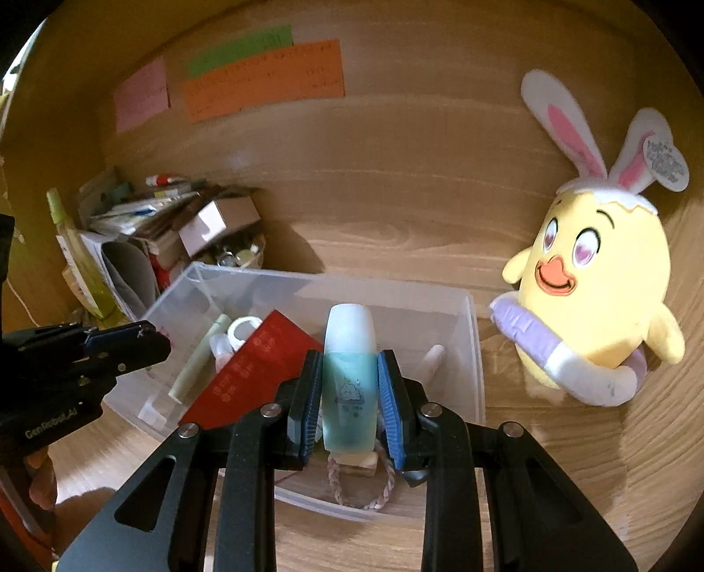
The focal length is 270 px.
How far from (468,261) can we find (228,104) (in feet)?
1.098

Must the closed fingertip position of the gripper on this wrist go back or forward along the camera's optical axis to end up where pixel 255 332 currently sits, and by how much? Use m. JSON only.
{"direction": "forward", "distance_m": 0.079}

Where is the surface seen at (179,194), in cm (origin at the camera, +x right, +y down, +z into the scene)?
(-20.3, -11.8, 26.7)

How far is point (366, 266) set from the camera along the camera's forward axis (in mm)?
330

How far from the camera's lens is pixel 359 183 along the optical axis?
27.0cm

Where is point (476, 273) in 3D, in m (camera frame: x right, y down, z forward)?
(0.153, -0.021, 0.296)

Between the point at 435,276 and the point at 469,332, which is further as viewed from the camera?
the point at 435,276

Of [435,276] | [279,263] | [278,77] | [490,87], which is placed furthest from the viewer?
[279,263]

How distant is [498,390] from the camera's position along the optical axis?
7.96 inches

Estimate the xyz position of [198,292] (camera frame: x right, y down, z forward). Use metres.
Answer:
(-0.153, 0.001, 0.250)

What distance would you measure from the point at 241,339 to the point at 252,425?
17.9 centimetres

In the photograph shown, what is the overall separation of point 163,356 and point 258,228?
0.734 ft

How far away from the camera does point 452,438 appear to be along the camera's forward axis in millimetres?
61

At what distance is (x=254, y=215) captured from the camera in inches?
12.17

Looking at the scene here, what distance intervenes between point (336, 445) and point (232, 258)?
23.9 cm

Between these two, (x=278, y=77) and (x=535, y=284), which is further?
(x=278, y=77)

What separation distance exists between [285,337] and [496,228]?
0.784 feet

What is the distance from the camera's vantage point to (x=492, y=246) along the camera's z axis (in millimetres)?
270

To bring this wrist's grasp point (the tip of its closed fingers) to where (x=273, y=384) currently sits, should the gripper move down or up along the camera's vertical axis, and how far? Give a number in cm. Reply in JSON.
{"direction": "down", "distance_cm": 3.4}

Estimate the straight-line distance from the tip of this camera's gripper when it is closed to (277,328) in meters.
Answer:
0.104

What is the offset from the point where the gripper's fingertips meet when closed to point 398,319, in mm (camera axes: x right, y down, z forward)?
(42, -13, 95)

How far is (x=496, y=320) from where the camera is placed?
0.203 meters

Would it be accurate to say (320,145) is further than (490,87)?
Yes

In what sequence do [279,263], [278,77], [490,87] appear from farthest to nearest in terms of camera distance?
[279,263], [278,77], [490,87]

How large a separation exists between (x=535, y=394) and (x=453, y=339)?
0.100 metres

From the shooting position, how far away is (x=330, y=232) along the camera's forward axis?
31.5 centimetres

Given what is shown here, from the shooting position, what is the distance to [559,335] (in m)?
0.145
